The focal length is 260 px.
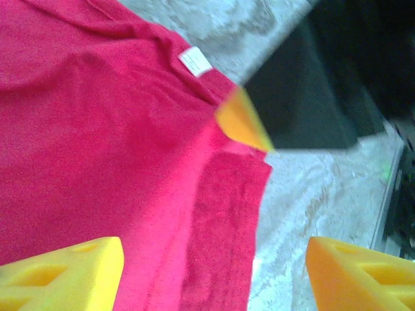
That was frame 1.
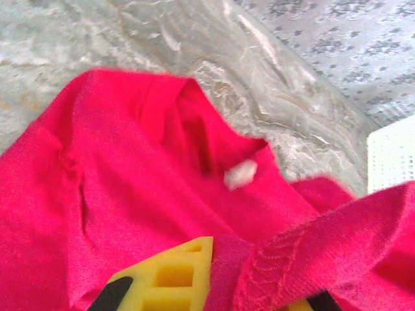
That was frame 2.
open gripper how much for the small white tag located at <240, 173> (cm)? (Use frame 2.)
~2.5 centimeters
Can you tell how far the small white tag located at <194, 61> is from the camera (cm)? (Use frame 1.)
~28.4 centimeters
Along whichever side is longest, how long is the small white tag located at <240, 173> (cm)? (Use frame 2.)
~4.3 centimeters
